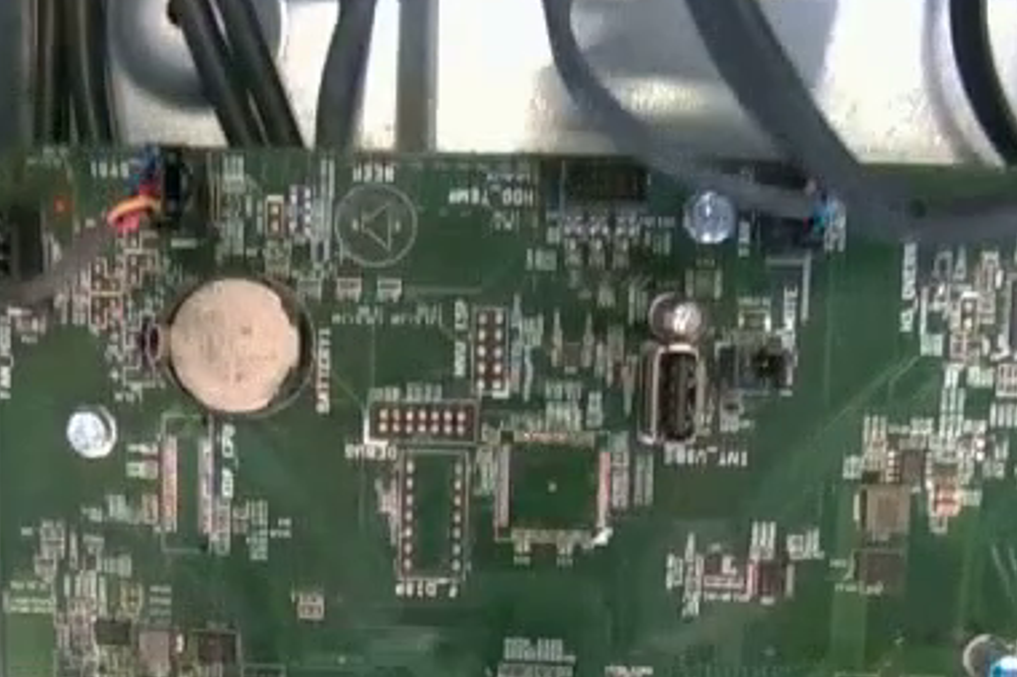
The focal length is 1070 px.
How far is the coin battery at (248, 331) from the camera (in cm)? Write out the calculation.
True size ≈ 2.0 cm
Edge pixels: (188, 392), (283, 297)
Apparent size = sqrt((283 - 188)^2 + (392 - 297)^2) = 134 px
Distance from the camera = focal length * true size / apparent size = 1070 * 2.0 / 134 = 16.0 cm
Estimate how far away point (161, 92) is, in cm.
17.7
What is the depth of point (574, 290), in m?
0.162
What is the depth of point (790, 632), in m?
0.165
